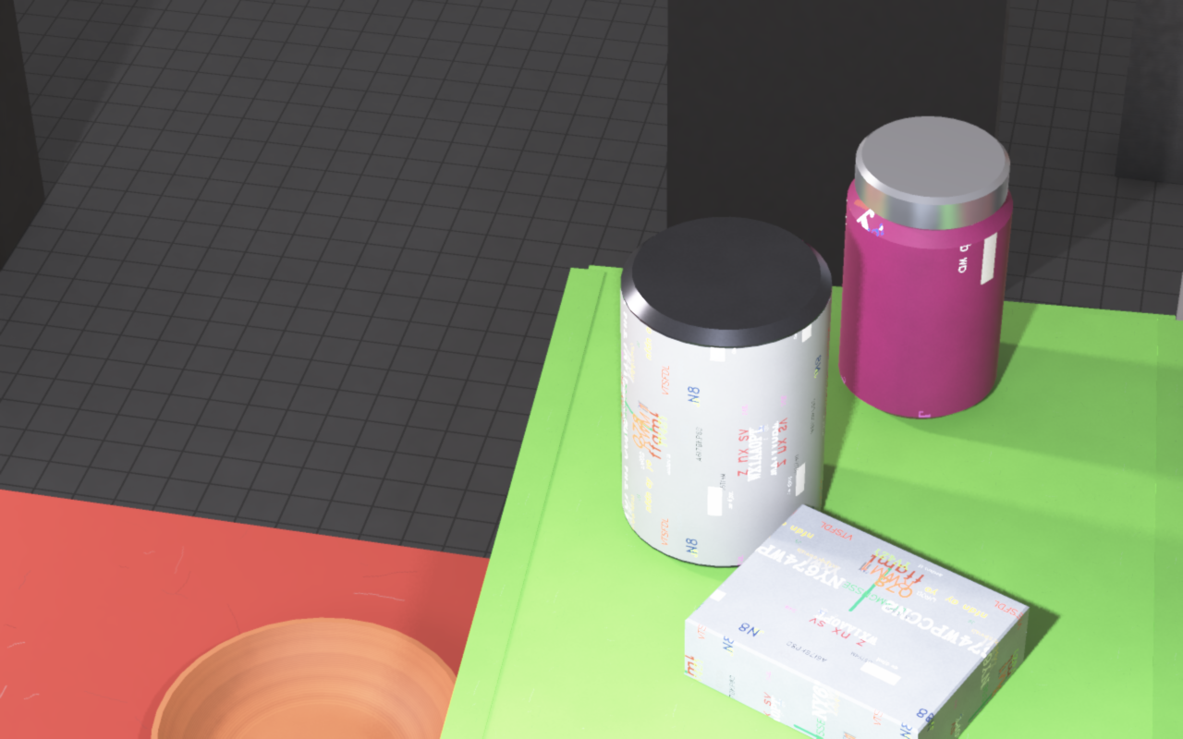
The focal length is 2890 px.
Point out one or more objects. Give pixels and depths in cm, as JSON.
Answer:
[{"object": "box", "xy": [854, 636], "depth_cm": 98.4}, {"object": "jar", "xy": [925, 267], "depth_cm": 106.3}]

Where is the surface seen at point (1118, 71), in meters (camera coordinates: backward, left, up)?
(-3.350, -0.611, 0.345)

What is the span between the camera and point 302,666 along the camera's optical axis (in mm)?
1413

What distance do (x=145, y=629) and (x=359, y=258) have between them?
1.649 meters

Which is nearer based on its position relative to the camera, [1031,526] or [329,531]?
[1031,526]

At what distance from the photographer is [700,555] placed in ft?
3.424

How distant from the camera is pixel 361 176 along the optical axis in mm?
3203

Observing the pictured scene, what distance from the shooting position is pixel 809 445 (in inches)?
40.52

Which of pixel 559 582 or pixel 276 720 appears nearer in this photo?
pixel 559 582

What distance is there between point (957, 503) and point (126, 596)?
0.549 metres

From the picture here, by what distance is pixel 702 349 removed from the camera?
98.4 centimetres

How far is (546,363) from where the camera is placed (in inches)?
45.10

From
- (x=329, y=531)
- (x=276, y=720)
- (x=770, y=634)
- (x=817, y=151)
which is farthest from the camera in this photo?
(x=817, y=151)

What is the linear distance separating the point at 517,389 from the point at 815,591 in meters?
1.914

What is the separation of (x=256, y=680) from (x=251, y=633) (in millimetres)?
23

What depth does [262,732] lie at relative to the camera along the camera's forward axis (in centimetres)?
139.2

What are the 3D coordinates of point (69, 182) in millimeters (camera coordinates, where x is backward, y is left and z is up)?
(-3202, 578, 207)

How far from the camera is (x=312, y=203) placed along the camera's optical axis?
10.381ft
